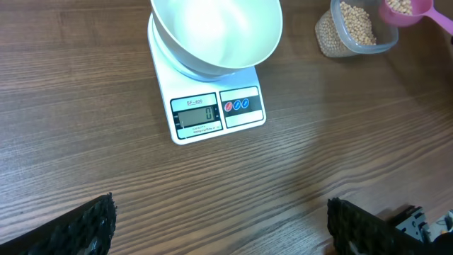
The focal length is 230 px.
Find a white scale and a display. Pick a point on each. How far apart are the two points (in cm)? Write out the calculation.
White scale: at (214, 108), depth ≈ 32.8 cm
Display: at (197, 116), depth ≈ 31.7 cm
Difference across the image ≈ 2.6 cm
Depth difference = 32.8 - 31.7 = 1.1 cm
Total distance = √(difference across the image² + depth difference²) = √(2.6² + 1.1²) = 2.8 cm
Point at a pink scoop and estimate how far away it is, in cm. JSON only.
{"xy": [400, 20], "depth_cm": 37.9}
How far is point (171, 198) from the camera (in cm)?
30.2
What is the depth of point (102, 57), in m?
0.299
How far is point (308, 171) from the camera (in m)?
0.399
